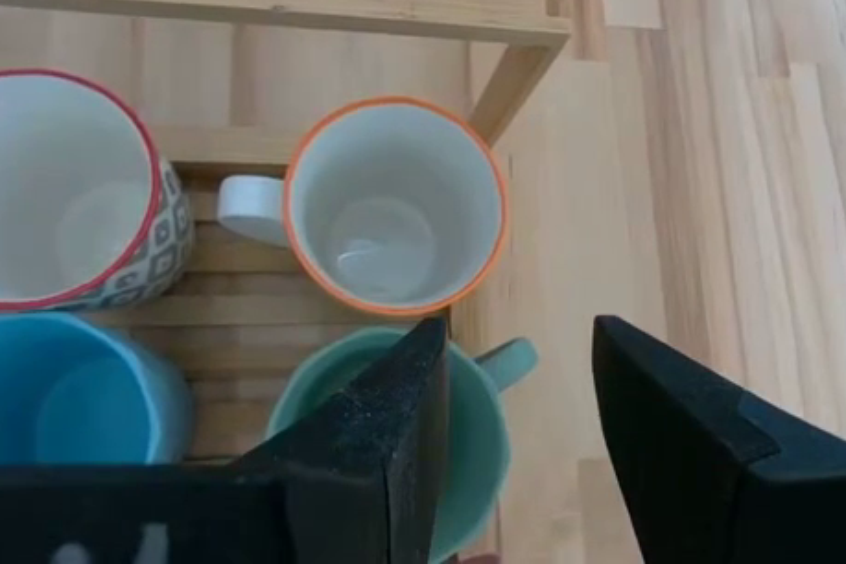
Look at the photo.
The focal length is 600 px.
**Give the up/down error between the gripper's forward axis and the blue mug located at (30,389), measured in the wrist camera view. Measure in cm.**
Down: 10.0 centimeters.

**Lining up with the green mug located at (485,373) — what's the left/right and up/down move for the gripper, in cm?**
Left: 0.6 centimeters and down: 7.5 centimeters.

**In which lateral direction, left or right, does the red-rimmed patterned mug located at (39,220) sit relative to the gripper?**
Left.

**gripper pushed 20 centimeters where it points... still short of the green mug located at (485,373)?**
Nope.

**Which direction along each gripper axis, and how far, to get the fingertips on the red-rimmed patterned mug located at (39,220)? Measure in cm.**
Left: 20.8 centimeters, down: 3.2 centimeters and forward: 16.0 centimeters.

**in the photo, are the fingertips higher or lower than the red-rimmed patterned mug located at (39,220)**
Lower.

